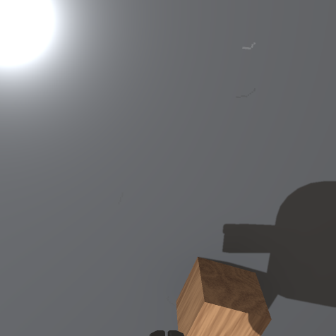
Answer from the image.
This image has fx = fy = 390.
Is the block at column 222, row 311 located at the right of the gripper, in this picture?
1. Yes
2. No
1.

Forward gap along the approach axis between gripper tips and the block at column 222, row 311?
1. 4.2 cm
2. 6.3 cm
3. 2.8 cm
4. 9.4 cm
1.

